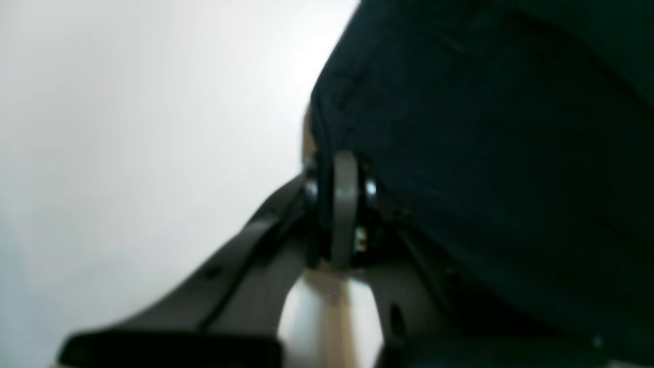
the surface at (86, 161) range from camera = 13 cm
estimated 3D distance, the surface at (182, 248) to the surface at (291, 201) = 8 cm
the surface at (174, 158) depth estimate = 13 cm
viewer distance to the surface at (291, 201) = 9 cm
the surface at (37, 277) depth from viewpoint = 13 cm
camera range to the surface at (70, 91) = 13 cm
